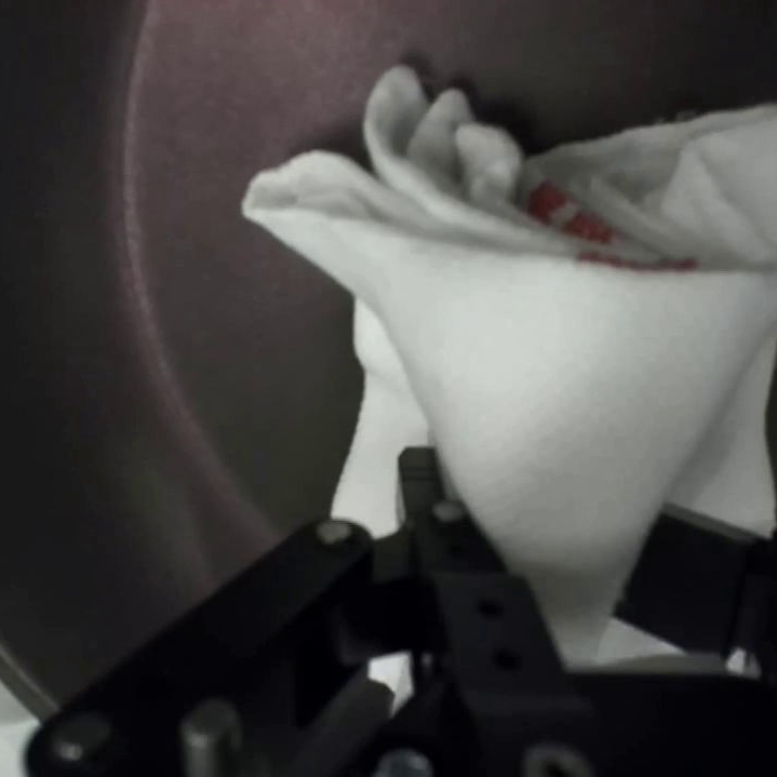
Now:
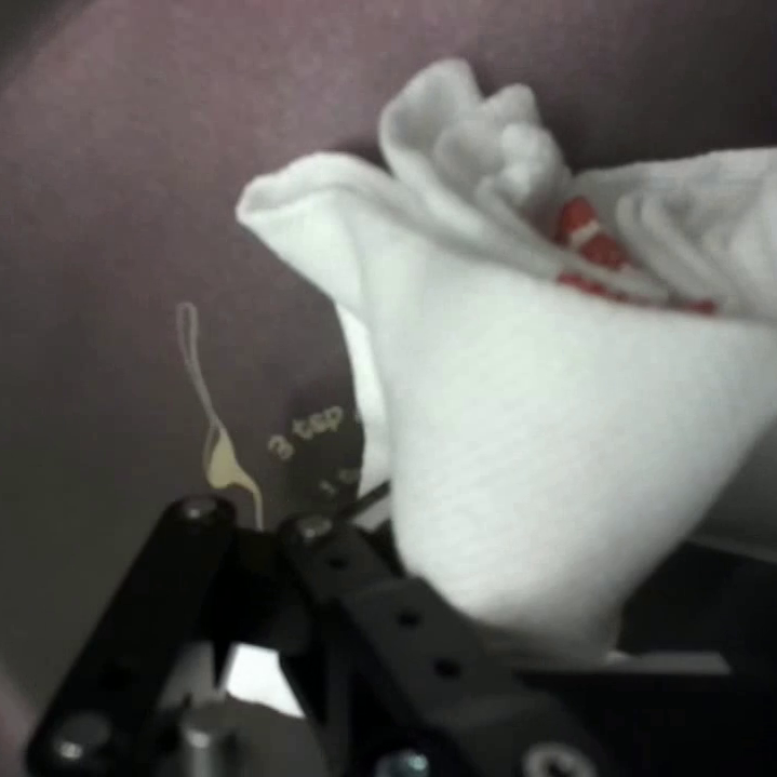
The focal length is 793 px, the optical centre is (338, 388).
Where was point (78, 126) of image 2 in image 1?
out of view
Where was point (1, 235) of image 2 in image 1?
[247, 82]
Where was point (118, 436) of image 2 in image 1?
hidden
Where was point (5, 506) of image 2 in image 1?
[298, 377]
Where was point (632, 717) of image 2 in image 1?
on the gripper
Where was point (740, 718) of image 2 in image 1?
on the gripper
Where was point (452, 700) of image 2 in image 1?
on the gripper
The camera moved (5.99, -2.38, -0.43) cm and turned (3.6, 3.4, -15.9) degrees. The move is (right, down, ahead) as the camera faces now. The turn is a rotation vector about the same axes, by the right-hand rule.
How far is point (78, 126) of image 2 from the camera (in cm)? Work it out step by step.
Same point in image 1: out of view, so can't triangulate
Estimated depth ~ 15.6 cm
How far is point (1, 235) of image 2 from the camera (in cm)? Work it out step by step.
Same point in image 1: (247, 82)
Lens distortion: small
Corrected for the turn = (247, 82) rotated by (-3.6, -3.4, 15.9) degrees = (282, 117)
Disparity in x = 282 - 1 = 281 px
Pixels from centre = 282 - 338 = -56 px
Depth = (focal length * move right - pixels from centre * move ahead) / disparity = (793 * 5.99 - (-56) * (-0.43)) / 281 = (4750.07 - 24.08) / 281 = 4725.99 / 281 = 16.8 cm
